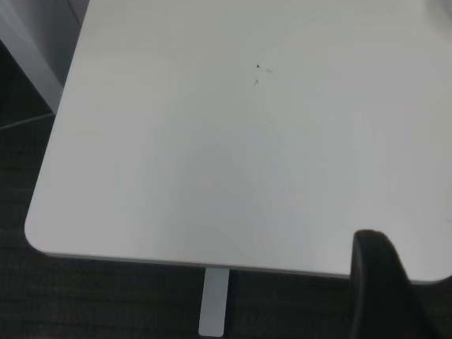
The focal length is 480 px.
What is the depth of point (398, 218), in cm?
48.3
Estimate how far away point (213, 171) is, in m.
0.503
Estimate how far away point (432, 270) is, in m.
0.462
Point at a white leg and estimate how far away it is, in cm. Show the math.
Location: (213, 307)
Edge pixels: (202, 301), (225, 303)
Apparent size = √((225 - 202)² + (303 - 301)²) = 23 px
Real size ≈ 5.8 cm
Depth = focal length · real size / apparent size = 480 · 5.8 / 23 = 121.0 cm
